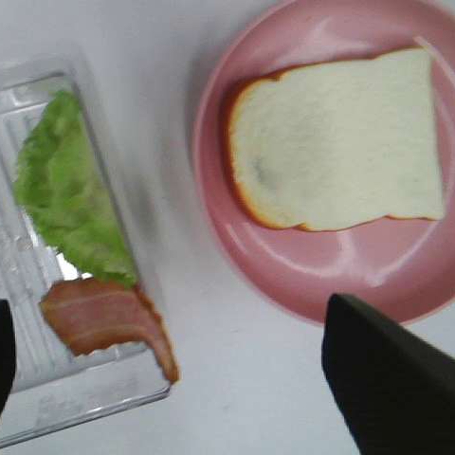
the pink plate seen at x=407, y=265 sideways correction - 6.4 in right.
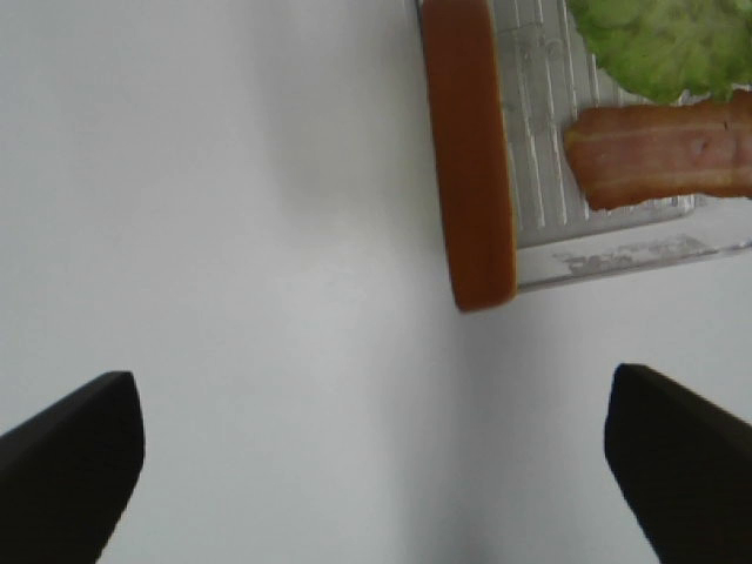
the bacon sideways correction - 5.1 in right.
